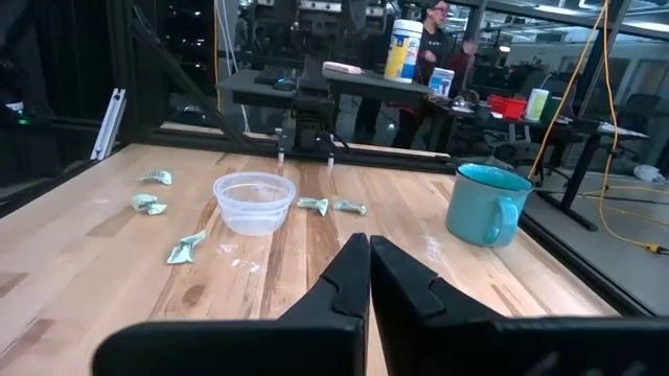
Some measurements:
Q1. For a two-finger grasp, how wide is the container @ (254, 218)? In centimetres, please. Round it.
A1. Something like 9 centimetres.

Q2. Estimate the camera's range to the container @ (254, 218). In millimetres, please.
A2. Roughly 430 millimetres from the viewpoint.

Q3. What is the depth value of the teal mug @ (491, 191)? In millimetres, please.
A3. Close to 457 millimetres.

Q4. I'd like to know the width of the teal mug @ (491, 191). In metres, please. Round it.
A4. About 0.09 metres.

